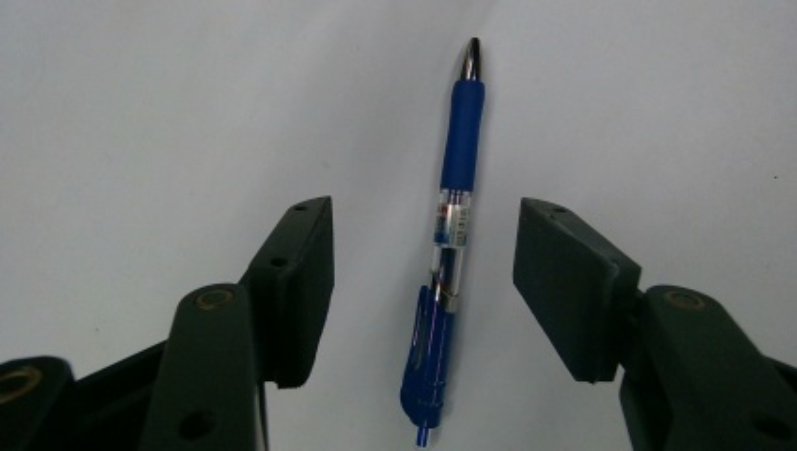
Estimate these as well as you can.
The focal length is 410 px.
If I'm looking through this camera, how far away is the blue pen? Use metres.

0.147

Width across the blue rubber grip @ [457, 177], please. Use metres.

0.011

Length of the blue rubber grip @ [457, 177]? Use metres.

0.038

